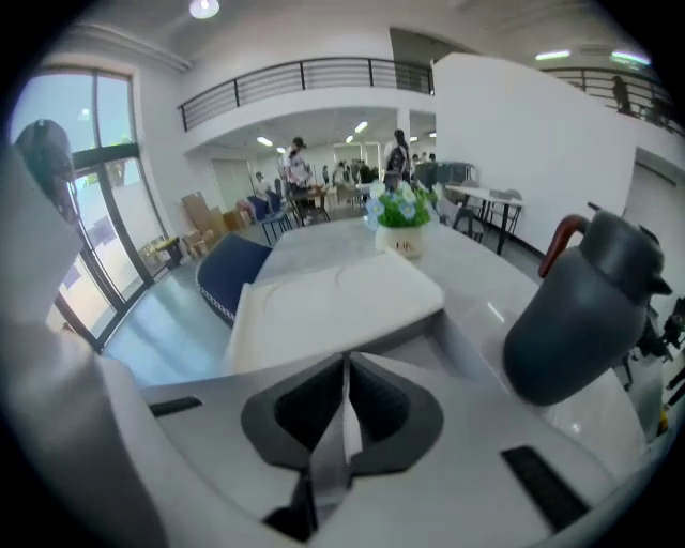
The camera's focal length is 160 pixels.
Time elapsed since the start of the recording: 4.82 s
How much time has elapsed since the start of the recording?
The elapsed time since the start of the recording is 4.82 seconds.
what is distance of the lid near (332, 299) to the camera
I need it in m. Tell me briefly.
0.20 metres or so.
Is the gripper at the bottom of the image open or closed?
The gripper is closed.
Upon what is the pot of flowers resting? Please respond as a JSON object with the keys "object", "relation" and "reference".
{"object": "pot of flowers", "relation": "on", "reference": "white table"}
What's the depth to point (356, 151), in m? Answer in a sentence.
Point (356, 151) sits about 4.20 metres away.
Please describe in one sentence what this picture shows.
The picture shows a fisheye view from a gripper facing a white table with a white tray, a potted plant with flowers and a dark jug, in a bright room with large windows, an upper railing and people in the background.
